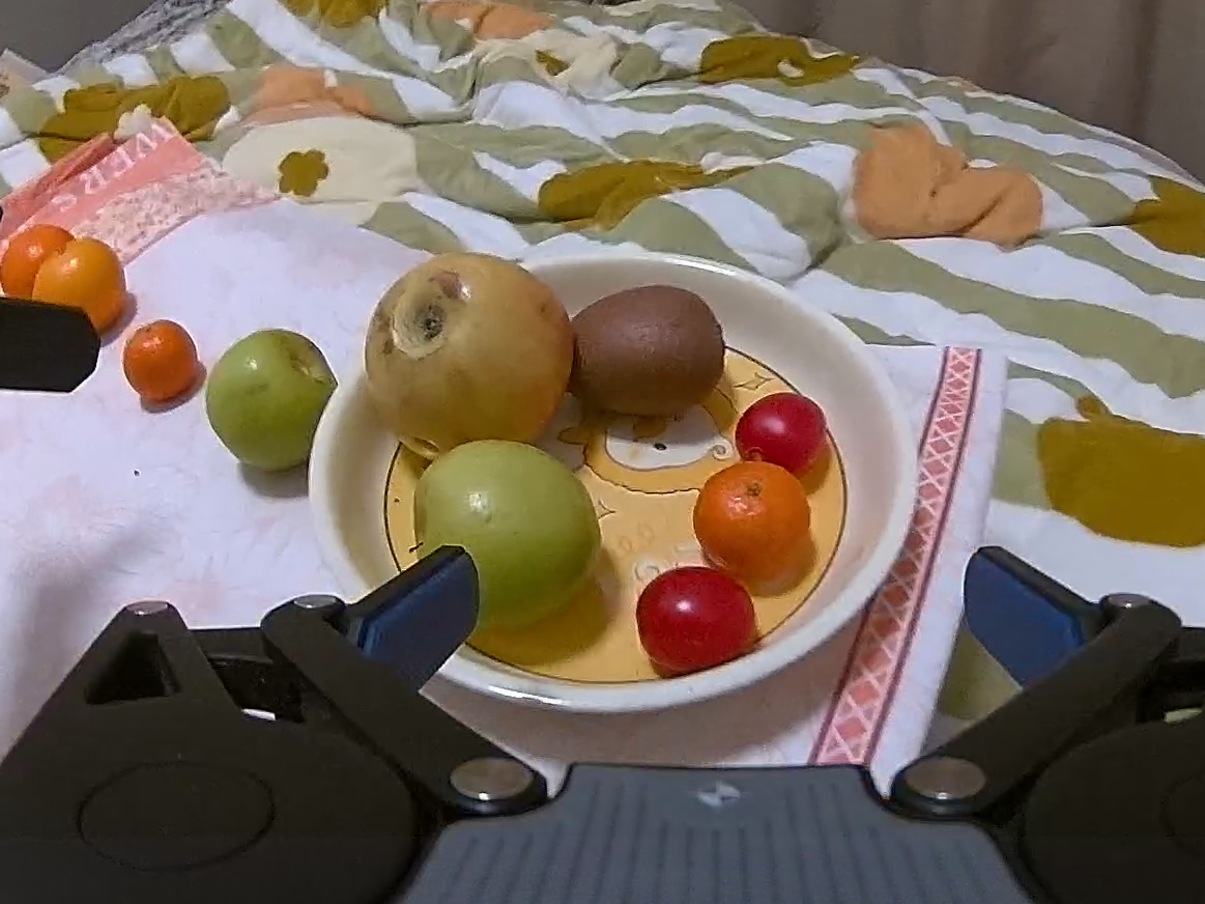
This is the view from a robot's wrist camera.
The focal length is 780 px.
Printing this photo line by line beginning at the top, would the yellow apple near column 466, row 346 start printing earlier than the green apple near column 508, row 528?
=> yes
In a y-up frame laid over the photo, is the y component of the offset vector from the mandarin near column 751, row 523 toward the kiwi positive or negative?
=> positive
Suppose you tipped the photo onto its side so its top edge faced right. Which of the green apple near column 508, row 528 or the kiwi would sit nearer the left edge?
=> the green apple
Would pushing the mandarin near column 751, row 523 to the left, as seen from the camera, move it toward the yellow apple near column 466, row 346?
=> yes
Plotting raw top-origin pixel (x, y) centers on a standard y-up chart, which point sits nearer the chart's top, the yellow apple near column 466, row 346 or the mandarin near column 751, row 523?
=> the mandarin
